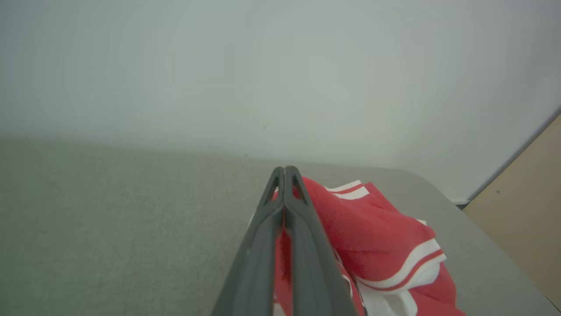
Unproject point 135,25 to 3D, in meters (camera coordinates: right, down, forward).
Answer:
(-0.242, -0.237, 0.339)

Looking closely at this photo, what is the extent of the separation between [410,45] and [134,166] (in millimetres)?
640

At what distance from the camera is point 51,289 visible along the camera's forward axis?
0.180m

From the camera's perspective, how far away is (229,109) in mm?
476

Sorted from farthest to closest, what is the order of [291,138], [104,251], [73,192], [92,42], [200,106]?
[291,138] → [200,106] → [92,42] → [73,192] → [104,251]

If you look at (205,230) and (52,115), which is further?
(52,115)

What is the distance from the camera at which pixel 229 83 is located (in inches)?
17.43

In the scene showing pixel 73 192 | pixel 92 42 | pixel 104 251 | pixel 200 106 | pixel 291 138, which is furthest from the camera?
pixel 291 138

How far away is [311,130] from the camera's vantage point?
0.573 metres

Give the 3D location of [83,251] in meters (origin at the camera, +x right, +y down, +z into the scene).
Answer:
(-0.211, 0.090, 0.215)

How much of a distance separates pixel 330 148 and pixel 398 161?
0.285 metres

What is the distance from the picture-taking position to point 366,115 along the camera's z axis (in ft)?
1.934

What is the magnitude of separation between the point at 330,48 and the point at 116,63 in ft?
1.362

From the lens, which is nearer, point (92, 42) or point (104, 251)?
point (104, 251)

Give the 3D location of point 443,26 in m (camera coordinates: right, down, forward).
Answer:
(0.384, -0.333, 0.480)

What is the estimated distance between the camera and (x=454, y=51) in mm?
527

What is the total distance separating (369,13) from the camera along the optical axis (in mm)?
426

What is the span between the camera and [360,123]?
23.66 inches

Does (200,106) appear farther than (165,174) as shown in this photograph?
Yes

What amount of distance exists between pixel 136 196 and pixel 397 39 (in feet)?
2.001

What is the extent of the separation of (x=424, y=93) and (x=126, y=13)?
702mm

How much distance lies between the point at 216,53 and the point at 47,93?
1.004 ft

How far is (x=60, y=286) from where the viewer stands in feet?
0.604
